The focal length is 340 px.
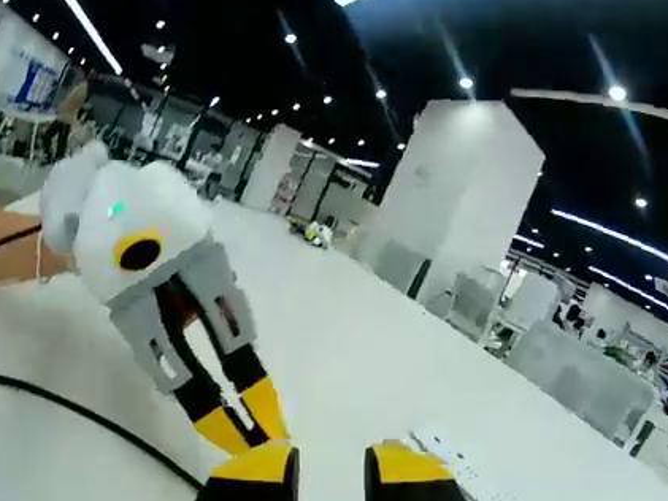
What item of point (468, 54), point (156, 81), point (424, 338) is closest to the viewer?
point (424, 338)

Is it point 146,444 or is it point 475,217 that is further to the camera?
point 475,217

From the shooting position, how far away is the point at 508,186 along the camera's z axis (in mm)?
2986

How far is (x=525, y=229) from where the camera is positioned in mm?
4880

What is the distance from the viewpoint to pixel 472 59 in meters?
2.65

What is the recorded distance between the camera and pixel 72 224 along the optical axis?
0.417 feet

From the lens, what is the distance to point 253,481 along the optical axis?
72mm

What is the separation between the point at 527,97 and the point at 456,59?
2.702ft

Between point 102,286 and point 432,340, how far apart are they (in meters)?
0.74

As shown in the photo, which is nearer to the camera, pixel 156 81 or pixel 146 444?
pixel 146 444

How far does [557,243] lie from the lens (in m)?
4.75

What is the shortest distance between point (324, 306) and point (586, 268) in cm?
584.3

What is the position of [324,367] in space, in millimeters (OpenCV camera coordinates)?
(-12, 145, 398)

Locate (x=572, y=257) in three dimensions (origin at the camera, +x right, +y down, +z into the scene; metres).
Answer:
(4.016, 0.008, 4.618)

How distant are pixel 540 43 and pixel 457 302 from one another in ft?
7.54

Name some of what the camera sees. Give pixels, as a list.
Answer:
- cable (8, 384)

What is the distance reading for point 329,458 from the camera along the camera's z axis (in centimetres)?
23.5

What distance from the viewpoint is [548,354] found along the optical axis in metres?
0.83
